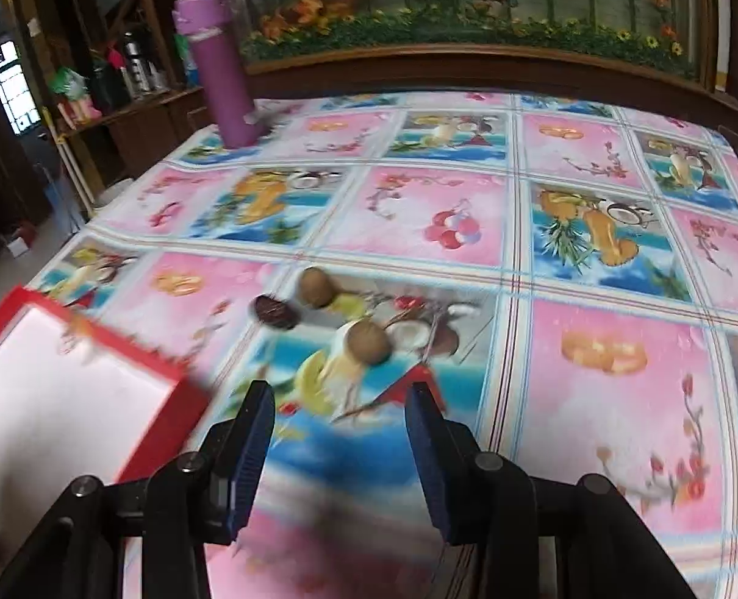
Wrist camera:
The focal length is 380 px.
Work out how far pixel (304, 342) is from the camera's viewpoint. In cm, please. A rough figure will do. Digits only. 20
Between pixel (419, 240) and pixel (384, 433), how far is it in cm? A rough figure will do. Digits only. 14
Pixel (644, 163) vs pixel (384, 433): how much deeper into the scene is the first in cm? A rough figure will do. Digits only. 14
